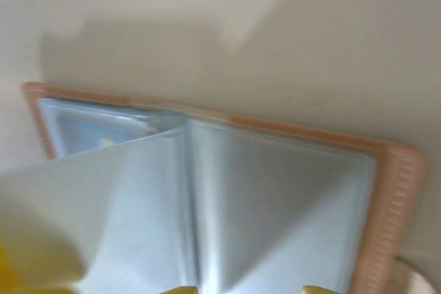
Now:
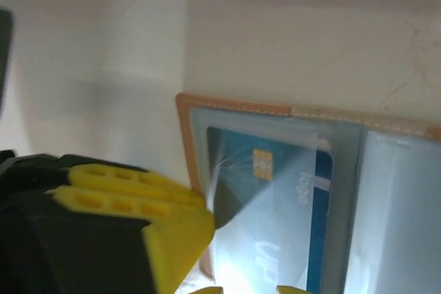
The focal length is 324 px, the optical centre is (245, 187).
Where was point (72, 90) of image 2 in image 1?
out of view
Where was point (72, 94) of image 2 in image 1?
out of view
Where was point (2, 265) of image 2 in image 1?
out of view
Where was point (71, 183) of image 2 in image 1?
out of view
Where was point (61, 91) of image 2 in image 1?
out of view
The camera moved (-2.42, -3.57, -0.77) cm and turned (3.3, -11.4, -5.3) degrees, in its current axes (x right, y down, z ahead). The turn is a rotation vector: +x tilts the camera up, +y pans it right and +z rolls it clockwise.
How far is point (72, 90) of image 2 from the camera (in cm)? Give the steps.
In image 1: out of view, so can't triangulate
Depth by eye ≈ 21.2 cm
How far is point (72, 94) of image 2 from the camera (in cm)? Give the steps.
In image 1: out of view, so can't triangulate
Depth by eye ≈ 21.5 cm
